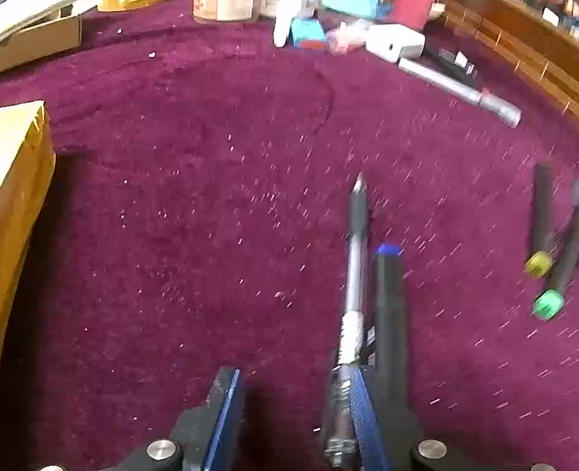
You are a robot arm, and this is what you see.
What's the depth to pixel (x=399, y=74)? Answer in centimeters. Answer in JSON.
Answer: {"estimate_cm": 36.0}
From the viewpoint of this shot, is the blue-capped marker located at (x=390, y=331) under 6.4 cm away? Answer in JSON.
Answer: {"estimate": false}
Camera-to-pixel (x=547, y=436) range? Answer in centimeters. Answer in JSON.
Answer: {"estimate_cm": 12.9}
